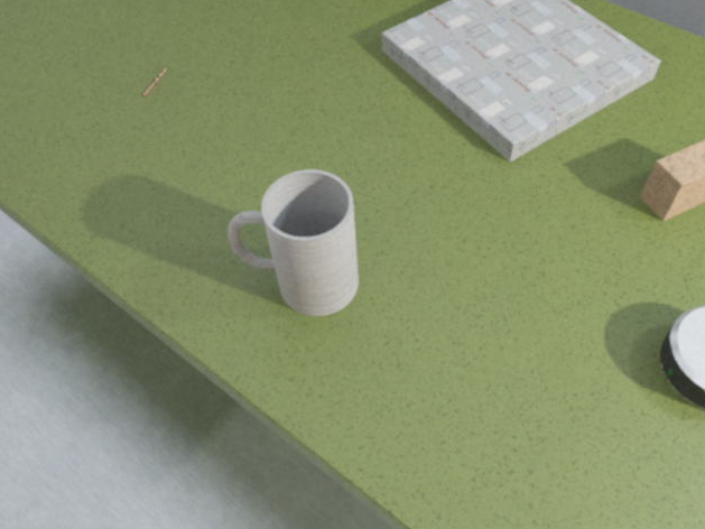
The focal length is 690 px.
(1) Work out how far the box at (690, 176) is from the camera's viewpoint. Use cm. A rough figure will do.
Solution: 63
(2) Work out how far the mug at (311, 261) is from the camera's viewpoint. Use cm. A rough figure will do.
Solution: 55
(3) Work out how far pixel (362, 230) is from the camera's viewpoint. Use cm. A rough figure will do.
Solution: 67
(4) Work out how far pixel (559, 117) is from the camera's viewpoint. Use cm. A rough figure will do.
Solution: 71
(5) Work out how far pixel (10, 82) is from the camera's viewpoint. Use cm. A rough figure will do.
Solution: 83
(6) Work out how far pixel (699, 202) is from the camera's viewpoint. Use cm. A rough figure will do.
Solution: 67
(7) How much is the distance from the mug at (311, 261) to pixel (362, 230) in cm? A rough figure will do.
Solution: 13
